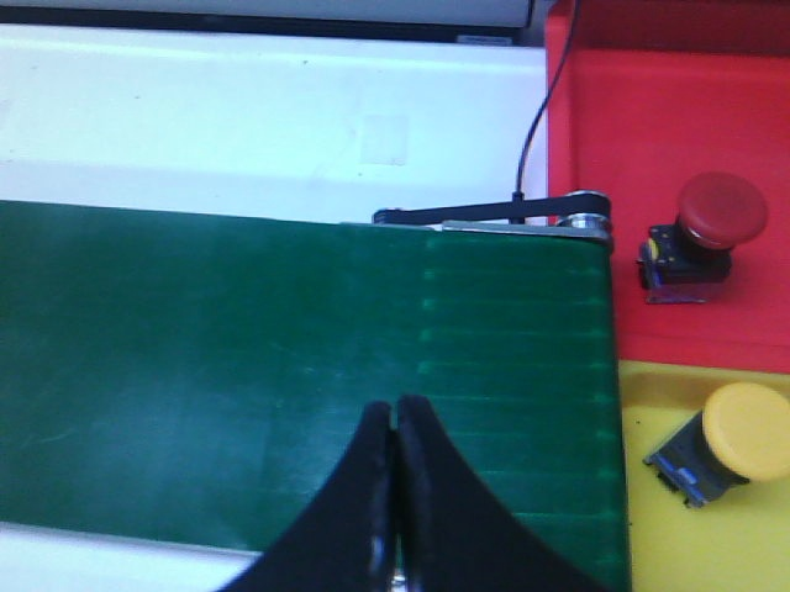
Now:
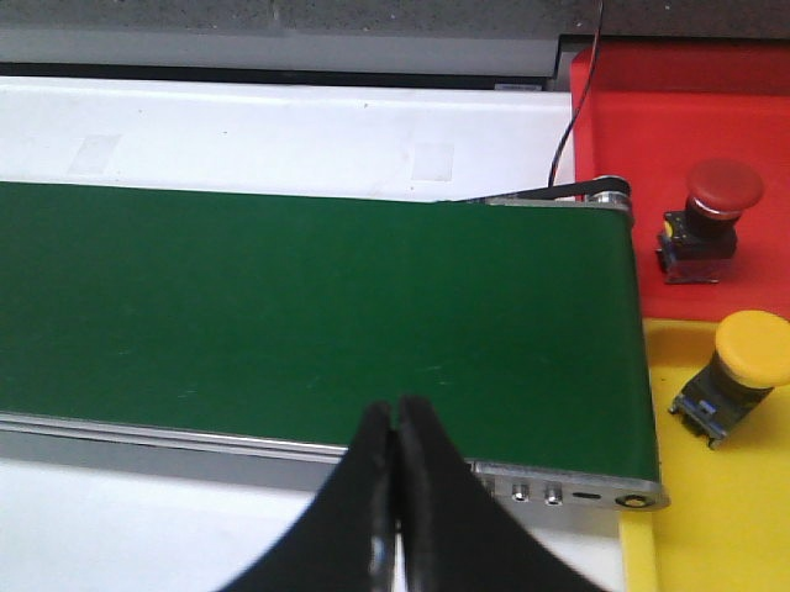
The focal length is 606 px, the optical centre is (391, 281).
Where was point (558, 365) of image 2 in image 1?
[519, 451]
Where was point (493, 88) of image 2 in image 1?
[455, 40]
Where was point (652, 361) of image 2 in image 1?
[626, 403]
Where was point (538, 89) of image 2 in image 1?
[508, 43]
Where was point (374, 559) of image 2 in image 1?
on the gripper
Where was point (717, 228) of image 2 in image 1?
[709, 254]
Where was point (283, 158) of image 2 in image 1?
[207, 133]
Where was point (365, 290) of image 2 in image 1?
[293, 347]
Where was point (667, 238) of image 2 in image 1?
[651, 256]
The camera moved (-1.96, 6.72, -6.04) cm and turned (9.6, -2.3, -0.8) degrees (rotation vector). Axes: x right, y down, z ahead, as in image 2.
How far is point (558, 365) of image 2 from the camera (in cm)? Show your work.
Same point in image 1: (519, 451)
Lens distortion: small
Corrected for the turn = (519, 451) rotated by (-9.6, 2.3, 0.8) degrees = (551, 572)
Parallax in y = 572 - 365 = 207 px
Pixels from centre = 572 - 281 = 291 px
Depth = (focal length × move down - pixels from centre × move ahead) / parallax = (606 × 6.72 - 291 × (-6.04)) / 207 = (4072.32 - (-1757.64)) / 207 = 5829.96 / 207 = 28.2 cm
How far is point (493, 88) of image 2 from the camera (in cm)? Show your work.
Same point in image 1: (455, 40)
Lens distortion: small
Corrected for the turn = (455, 40) rotated by (-9.6, 2.3, 0.8) degrees = (478, 151)
Parallax in y = 151 - 88 = 63 px
Pixels from centre = 151 - 281 = -130 px
Depth = (focal length × move down - pixels from centre × move ahead) / parallax = (606 × 6.72 - (-130) × (-6.04)) / 63 = (4072.32 - 785.2) / 63 = 3287.12 / 63 = 52.2 cm
